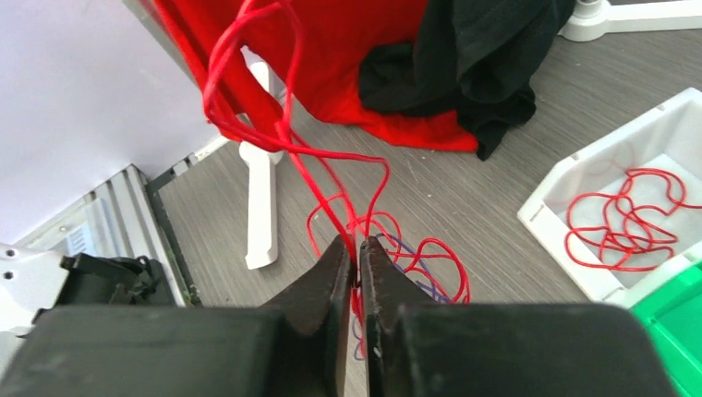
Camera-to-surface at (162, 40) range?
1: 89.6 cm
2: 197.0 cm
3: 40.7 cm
3
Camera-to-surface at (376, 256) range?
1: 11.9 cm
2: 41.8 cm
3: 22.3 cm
1
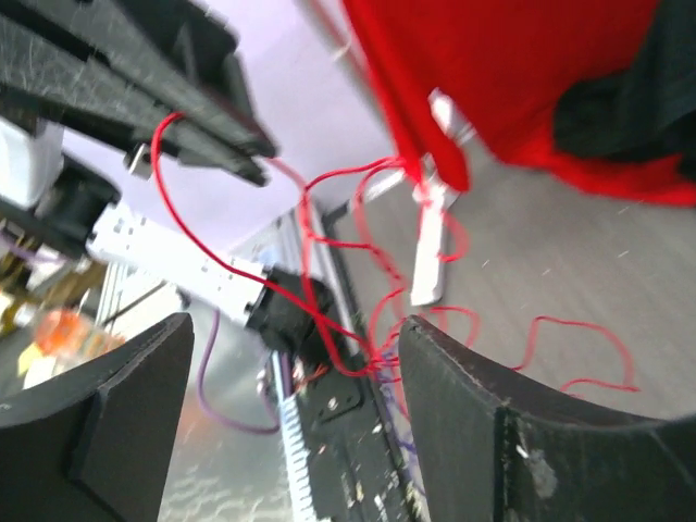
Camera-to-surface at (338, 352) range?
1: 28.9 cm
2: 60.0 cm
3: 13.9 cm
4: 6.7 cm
2
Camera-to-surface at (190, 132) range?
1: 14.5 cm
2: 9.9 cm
1
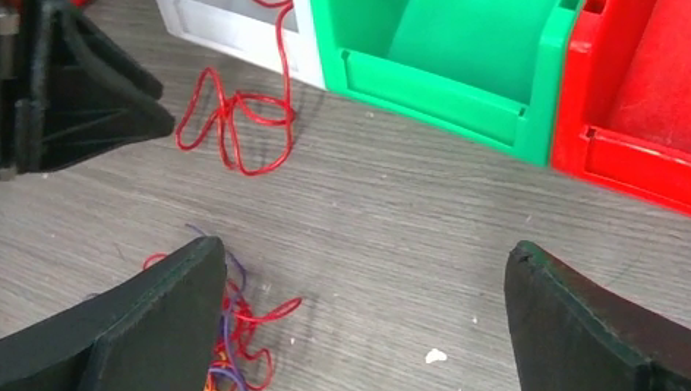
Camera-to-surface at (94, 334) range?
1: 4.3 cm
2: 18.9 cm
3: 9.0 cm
3
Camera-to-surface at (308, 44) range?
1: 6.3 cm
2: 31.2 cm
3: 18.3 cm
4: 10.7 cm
2
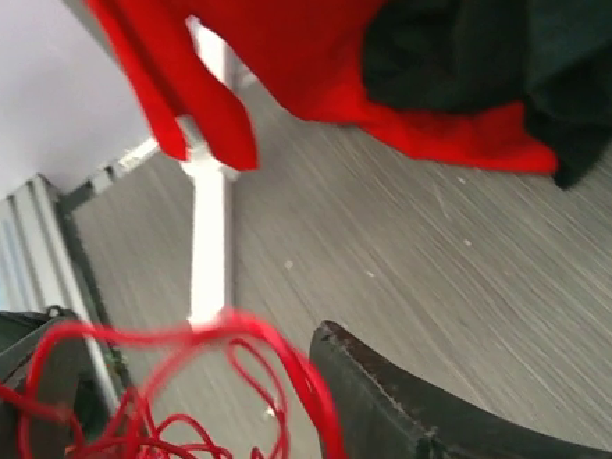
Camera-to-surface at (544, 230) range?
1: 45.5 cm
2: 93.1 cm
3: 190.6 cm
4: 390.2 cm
1
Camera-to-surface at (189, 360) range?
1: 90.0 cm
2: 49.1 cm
2
